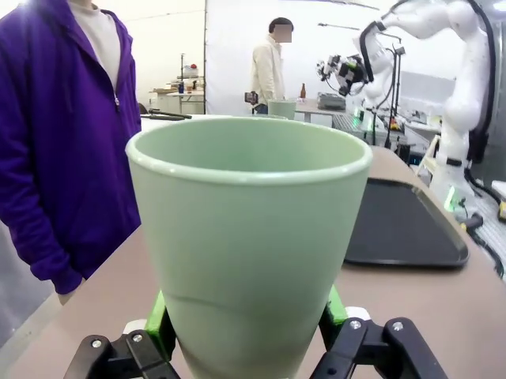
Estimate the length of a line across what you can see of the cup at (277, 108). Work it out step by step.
True size ≈ 8.1 cm
Edges: (268, 108), (295, 110)
Apparent size = √((295 - 268)² + (110 - 108)²) = 27 px
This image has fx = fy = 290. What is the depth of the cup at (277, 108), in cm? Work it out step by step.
Distance from the camera = focal length × true size / apparent size = 290 × 8.1 / 27 = 87.0 cm
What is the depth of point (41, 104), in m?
0.39
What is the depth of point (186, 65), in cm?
403.0
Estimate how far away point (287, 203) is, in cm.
6.2
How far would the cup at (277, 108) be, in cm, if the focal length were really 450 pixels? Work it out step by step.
Distance from the camera = focal length × true size / apparent size = 450 × 8.1 / 27 = 135.0 cm
